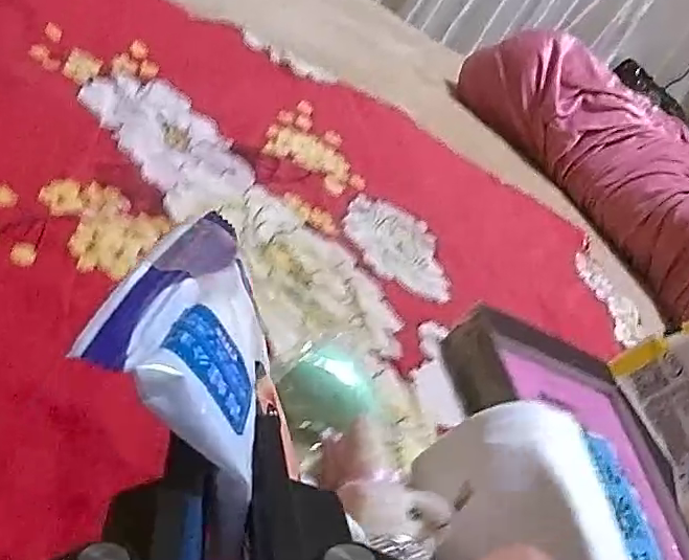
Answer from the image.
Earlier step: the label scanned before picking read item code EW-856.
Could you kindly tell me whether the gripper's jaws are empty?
No, they hold a packet.
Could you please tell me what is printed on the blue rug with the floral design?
The floral rug is red, not blue.
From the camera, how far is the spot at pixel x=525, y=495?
Approximately 263 mm.
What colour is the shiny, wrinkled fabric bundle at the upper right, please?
Pink.
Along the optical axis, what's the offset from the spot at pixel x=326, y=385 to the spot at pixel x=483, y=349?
Approximately 137 mm.
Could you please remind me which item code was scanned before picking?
The item code scanned before picking was EW-856.
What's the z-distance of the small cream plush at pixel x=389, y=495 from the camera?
Approximately 223 mm.
